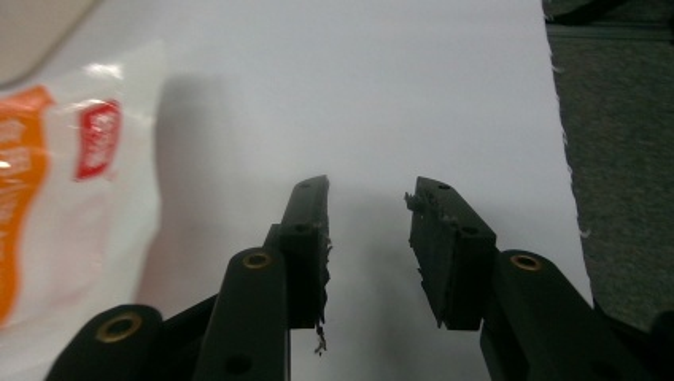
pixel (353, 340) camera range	0.122 m
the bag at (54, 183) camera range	0.151 m
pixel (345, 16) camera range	0.211 m
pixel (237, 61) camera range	0.201 m
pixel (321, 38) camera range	0.202 m
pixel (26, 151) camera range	0.153 m
